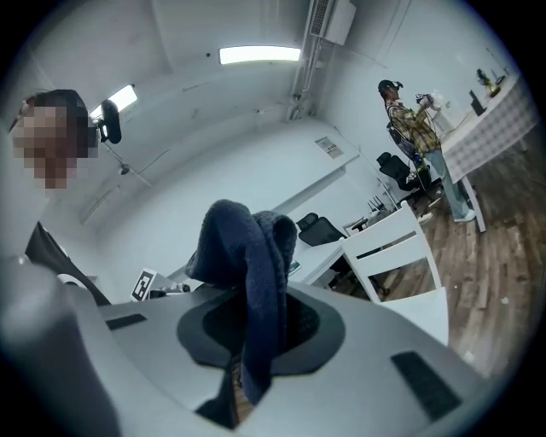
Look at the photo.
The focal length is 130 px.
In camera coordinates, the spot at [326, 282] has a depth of 1.730 metres.
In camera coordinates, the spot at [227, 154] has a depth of 2.048 metres.
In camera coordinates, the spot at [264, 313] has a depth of 0.062 metres.
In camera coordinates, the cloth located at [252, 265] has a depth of 0.064 metres.
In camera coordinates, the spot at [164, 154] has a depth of 1.574 metres.
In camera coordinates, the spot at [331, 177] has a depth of 2.228 metres.
